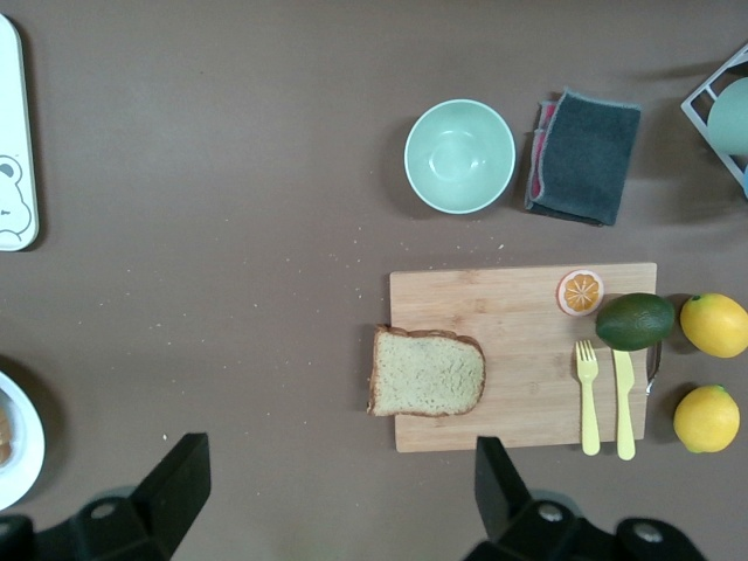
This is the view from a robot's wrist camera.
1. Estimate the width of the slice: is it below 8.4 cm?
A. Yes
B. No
B
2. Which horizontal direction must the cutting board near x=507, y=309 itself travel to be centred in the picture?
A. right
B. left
B
